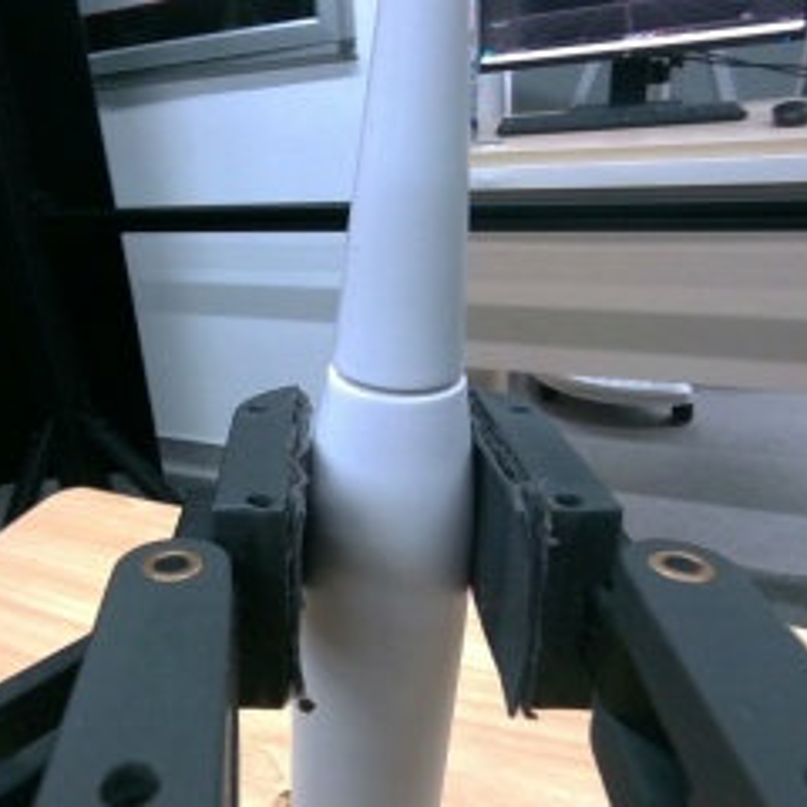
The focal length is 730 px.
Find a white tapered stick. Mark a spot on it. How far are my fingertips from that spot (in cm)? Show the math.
Where the fingertips would meet: at (376, 445), depth ≈ 11.2 cm
White tapered stick: at (385, 583), depth ≈ 9.2 cm
Ahead = object depth − fingertip depth = 9.2 − 11.2 = -2.0 cm
Right of the fingertips ≈ 0.0 cm
Down from the fingertips ≈ 1.6 cm
Distance = √(ahead² + right² + down²) = √((-2.0)² + 0.0² + 1.6²) = 2.6 cm
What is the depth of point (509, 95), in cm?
184.7
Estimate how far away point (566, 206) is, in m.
0.97
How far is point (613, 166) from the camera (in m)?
1.08
